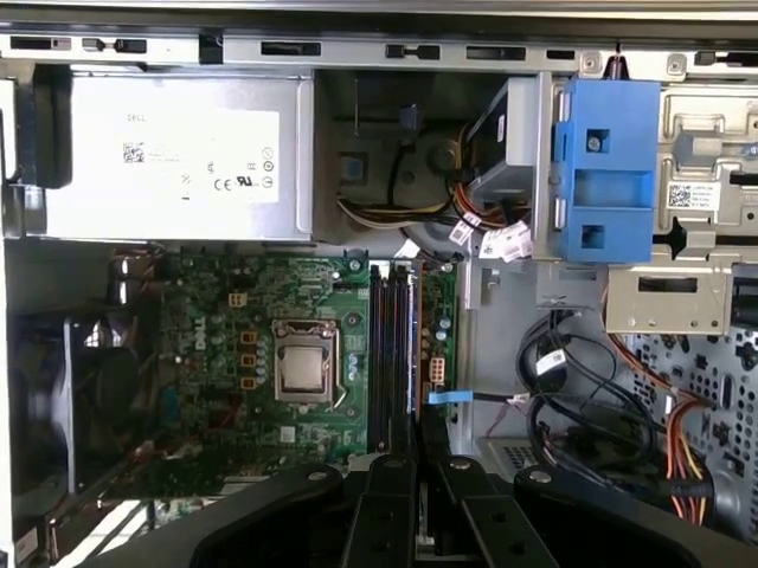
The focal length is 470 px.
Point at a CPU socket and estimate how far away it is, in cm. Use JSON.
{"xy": [306, 343], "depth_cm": 37.0}
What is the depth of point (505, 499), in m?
0.096
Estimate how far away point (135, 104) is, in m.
0.220
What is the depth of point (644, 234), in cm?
21.3
